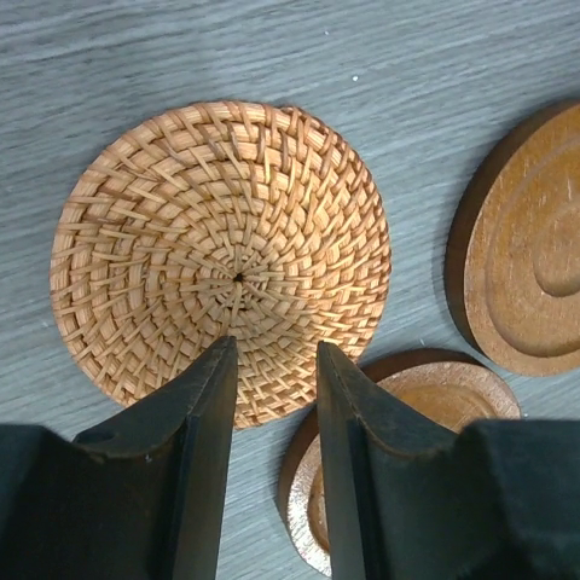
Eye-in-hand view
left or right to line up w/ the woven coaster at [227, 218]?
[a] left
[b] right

a

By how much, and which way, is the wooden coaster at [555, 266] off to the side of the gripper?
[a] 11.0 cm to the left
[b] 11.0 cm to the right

b

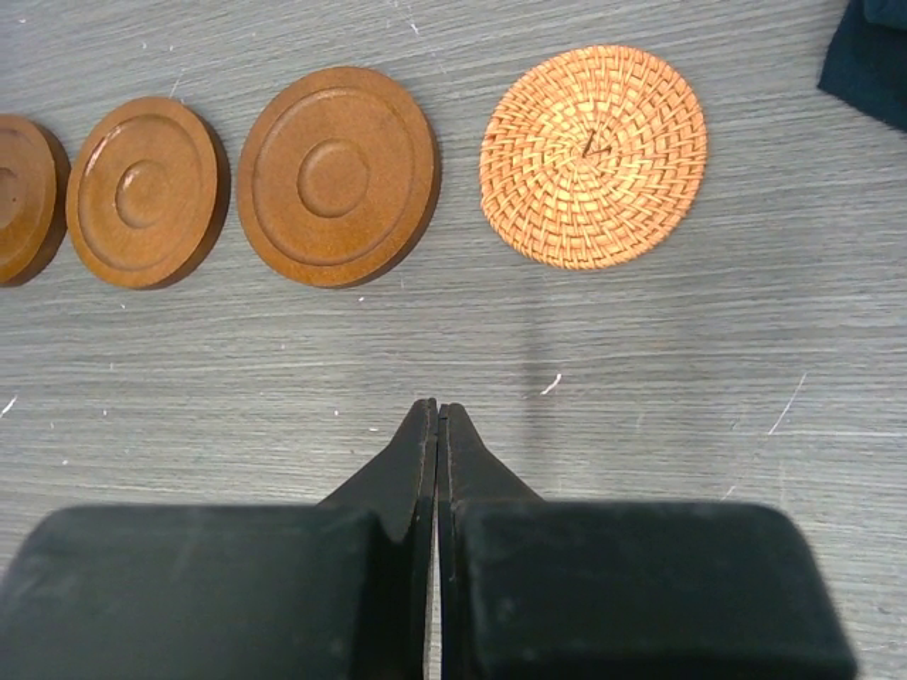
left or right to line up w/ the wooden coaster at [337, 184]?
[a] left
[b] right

a

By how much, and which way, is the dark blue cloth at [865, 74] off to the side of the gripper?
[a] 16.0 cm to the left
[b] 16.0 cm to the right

b

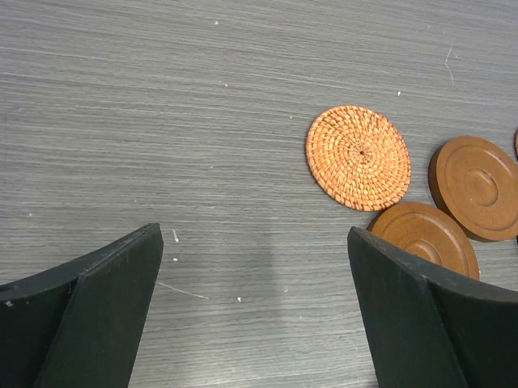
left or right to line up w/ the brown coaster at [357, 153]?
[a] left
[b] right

b

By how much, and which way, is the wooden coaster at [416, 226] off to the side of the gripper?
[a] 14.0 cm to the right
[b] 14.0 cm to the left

a

